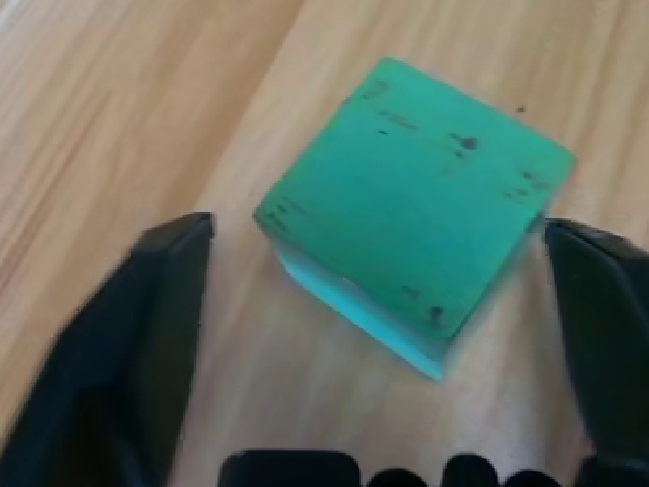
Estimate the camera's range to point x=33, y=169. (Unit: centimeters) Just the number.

16.7

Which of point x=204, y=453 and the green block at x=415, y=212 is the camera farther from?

point x=204, y=453

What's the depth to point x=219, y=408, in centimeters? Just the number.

13.7

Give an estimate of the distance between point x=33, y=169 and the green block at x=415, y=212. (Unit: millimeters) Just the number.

111

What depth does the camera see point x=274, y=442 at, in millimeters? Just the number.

133

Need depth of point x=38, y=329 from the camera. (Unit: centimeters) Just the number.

14.9

